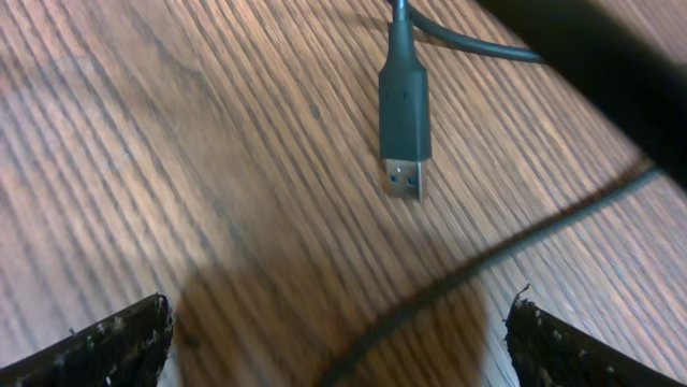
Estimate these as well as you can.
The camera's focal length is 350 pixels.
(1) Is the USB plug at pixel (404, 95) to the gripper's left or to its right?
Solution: From what I can see, right.
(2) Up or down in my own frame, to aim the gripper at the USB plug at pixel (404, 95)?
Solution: It's up.
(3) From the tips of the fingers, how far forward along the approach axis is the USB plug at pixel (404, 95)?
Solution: I'd say 36 millimeters.
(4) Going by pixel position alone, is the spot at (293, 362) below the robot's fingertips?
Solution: Yes.
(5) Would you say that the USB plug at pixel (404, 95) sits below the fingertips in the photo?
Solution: No.
